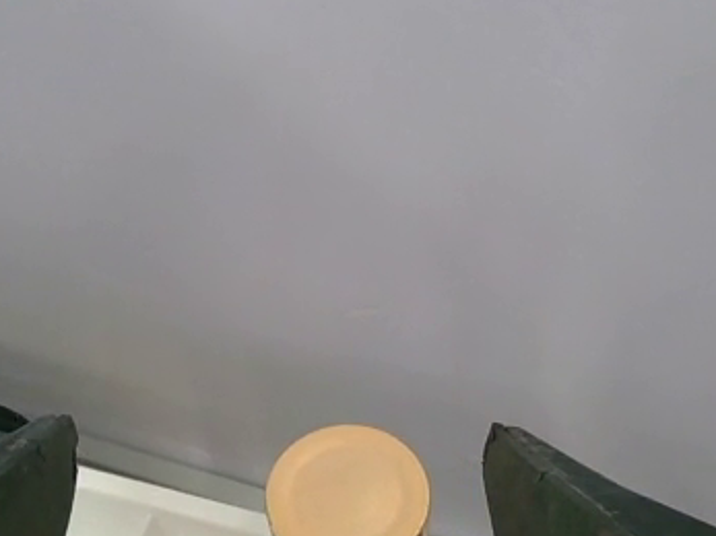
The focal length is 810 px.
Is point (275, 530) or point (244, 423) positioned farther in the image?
point (244, 423)

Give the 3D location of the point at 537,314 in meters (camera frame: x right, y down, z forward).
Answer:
(0.085, 0.023, 0.393)

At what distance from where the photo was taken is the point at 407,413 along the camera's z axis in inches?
19.00

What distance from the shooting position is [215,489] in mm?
601

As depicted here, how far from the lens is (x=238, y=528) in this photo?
0.980 ft

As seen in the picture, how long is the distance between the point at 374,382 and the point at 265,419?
10.5cm

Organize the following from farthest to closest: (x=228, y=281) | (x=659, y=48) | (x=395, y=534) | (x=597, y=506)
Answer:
(x=228, y=281) > (x=659, y=48) > (x=395, y=534) > (x=597, y=506)

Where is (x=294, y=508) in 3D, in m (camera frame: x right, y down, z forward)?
(-0.016, 0.059, 0.194)

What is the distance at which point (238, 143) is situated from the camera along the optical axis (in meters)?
0.380

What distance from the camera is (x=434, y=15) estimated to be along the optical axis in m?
0.306

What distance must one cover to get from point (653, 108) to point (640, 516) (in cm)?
23.6

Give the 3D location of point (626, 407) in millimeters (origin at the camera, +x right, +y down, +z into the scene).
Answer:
(134, 71, 417)

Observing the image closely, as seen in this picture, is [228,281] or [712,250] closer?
[712,250]

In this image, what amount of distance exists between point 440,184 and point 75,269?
255 mm

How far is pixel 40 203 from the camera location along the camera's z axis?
1.514 ft

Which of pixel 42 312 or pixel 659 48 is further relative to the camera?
pixel 42 312

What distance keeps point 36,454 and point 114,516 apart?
22.4 cm

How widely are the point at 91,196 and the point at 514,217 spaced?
0.760 ft

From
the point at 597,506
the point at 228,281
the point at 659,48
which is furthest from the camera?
the point at 228,281

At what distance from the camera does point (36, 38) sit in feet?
1.230

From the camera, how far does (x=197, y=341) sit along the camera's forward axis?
1.657ft

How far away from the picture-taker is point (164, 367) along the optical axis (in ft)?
1.772

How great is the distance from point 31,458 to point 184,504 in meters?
0.203
